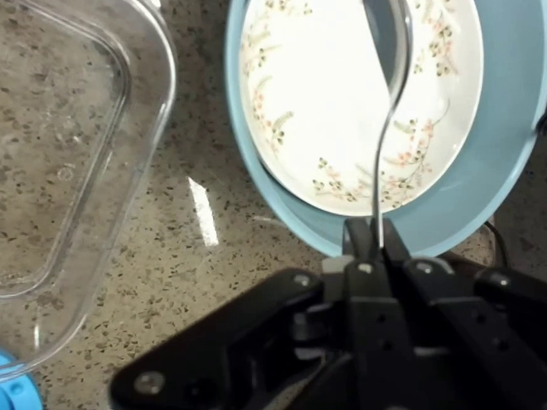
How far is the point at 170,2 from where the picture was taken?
27.2 cm

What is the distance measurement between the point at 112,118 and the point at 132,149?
0.02 meters

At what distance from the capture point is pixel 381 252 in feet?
0.47

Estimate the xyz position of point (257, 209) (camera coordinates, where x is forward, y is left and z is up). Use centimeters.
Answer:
(32.3, 1.1, -0.3)

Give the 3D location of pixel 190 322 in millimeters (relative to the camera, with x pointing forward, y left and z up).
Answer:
(317, 57, -81)

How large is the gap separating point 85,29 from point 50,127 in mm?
57

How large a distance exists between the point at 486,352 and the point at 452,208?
0.23 m

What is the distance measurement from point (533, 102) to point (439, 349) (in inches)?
9.76

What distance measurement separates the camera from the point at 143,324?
0.991ft

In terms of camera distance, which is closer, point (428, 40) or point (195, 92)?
point (195, 92)

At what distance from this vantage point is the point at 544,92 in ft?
0.94

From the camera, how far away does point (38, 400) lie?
10.87 inches

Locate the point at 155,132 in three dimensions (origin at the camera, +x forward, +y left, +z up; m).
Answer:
(0.282, 0.072, 0.044)

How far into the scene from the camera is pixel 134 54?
269mm

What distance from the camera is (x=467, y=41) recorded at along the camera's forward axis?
31.1 centimetres

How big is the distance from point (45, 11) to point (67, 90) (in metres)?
0.04

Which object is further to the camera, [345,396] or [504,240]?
[504,240]

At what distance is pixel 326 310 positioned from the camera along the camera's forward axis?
121 mm

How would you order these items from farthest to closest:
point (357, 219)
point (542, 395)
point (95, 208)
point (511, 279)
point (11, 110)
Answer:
1. point (95, 208)
2. point (11, 110)
3. point (357, 219)
4. point (511, 279)
5. point (542, 395)

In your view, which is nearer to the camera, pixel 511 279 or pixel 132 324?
pixel 511 279

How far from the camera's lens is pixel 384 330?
93mm

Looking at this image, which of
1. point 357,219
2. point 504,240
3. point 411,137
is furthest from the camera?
point 504,240

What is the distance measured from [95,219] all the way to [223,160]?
0.09 meters
